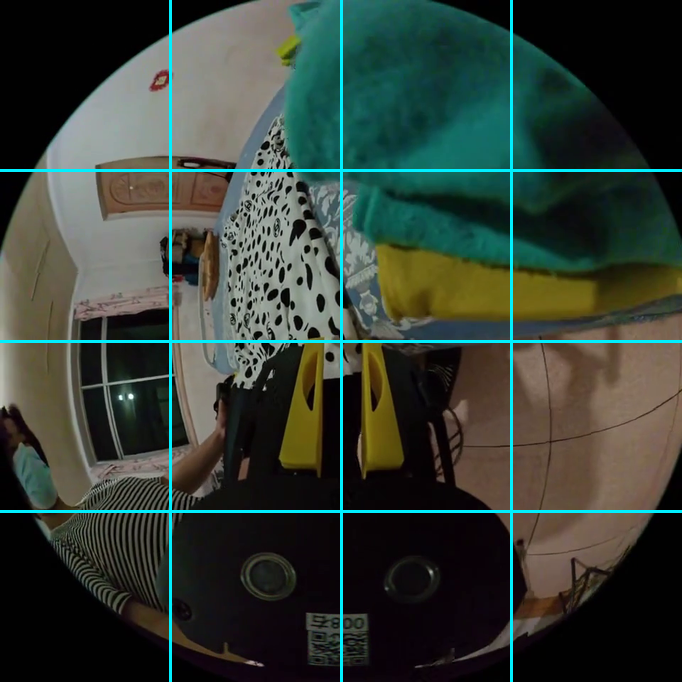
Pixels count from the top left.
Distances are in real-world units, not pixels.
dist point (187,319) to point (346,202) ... 150.2 in
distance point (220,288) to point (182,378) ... 107.7 in
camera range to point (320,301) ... 9.6 in
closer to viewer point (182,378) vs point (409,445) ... point (409,445)
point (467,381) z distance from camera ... 22.8 in
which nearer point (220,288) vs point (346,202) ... point (346,202)
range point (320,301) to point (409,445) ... 8.3 in
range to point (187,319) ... 112.2 in
